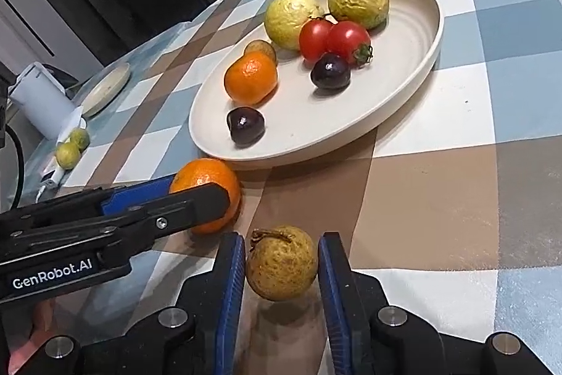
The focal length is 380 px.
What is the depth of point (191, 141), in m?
0.317
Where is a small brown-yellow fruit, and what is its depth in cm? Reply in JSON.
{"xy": [282, 262], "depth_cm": 11.6}
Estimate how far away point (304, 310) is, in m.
0.156
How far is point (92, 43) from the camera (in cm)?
269.9
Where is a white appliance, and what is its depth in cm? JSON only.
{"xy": [43, 100], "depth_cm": 99.3}
